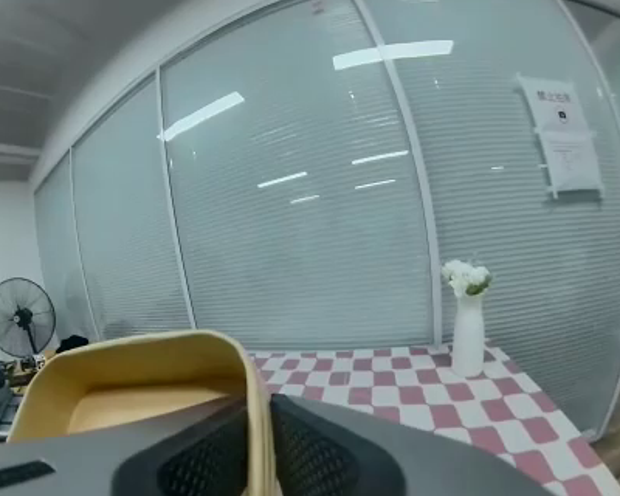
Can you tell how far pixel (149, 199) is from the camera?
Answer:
108.0 centimetres
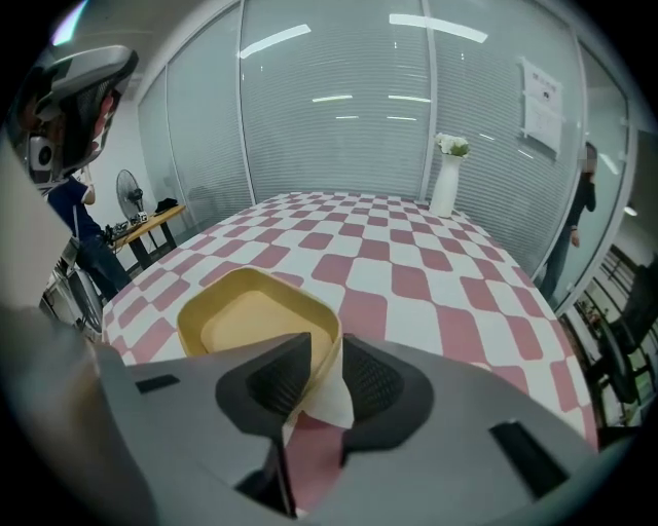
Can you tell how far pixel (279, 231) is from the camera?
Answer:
42.3 centimetres
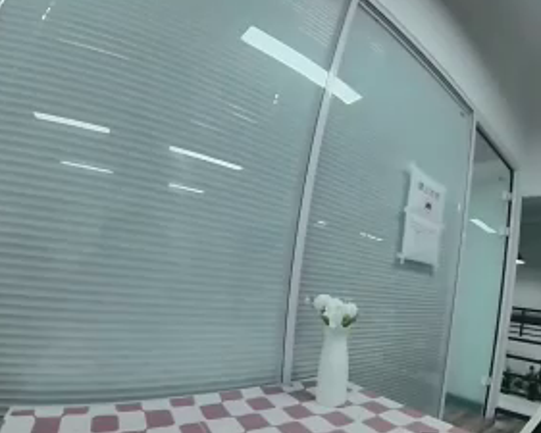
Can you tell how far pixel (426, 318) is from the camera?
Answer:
128.6 centimetres
